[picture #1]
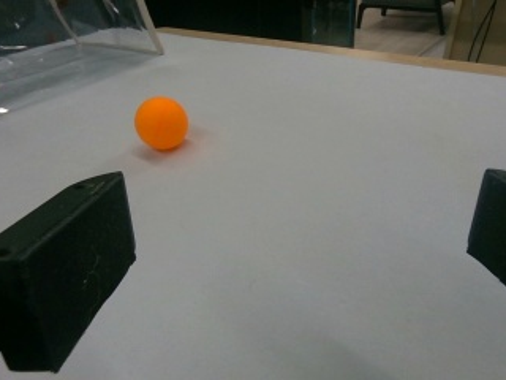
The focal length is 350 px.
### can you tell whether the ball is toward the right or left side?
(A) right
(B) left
B

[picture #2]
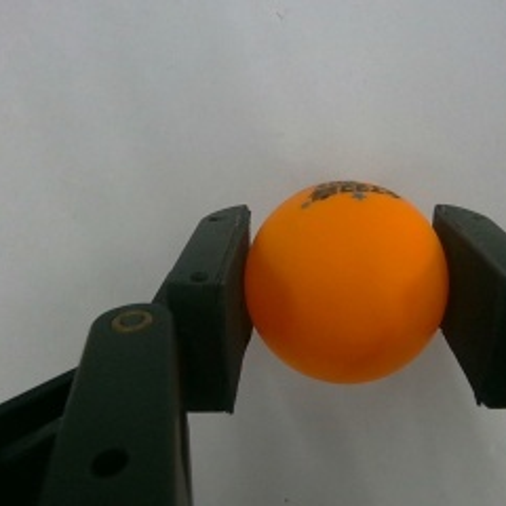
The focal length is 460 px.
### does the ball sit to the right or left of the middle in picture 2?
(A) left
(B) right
B

